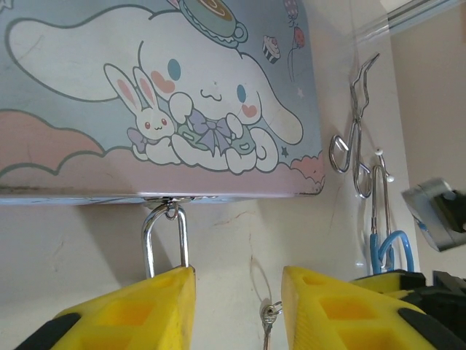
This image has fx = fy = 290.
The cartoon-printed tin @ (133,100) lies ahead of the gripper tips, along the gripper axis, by 2 centimetres.
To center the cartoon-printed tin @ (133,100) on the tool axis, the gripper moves 3 centimetres left and 5 centimetres up.
